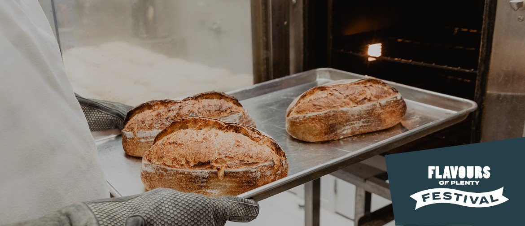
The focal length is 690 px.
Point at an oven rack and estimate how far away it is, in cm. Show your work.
Position in the image: (420, 46)
Edges: (336, 42), (478, 49)
Size in the image = √((478 − 336)² + (49 − 42)²) = 142 px
Physical size ≈ 32.8 cm
Distance = focal length × physical size / size in the image = 690 × 32.8 / 142 = 159.4 cm
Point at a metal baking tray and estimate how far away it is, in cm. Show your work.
Position in the image: (302, 152)
Edges: (102, 165), (475, 105)
Size in the image = √((475 − 102)² + (165 − 105)²) = 378 px
Physical size ≈ 68.4 cm
Distance = focal length × physical size / size in the image = 690 × 68.4 / 378 = 124.9 cm
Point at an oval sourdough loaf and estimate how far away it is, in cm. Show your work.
Position in the image: (212, 158)
Edges: (142, 158), (286, 158)
Size in the image = 286 − 142 = 144 px
Physical size ≈ 22.1 cm
Distance = focal length × physical size / size in the image = 690 × 22.1 / 144 = 105.9 cm
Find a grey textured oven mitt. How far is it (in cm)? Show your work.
Position in the image: (103, 113)
Edges: (80, 106), (124, 118)
Size in the image = √((124 − 80)² + (118 − 106)²) = 46 px
Physical size ≈ 8.3 cm
Distance = focal length × physical size / size in the image = 690 × 8.3 / 46 = 124.5 cm
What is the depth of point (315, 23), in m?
1.556
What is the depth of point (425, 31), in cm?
164.9
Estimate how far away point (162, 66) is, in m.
1.382
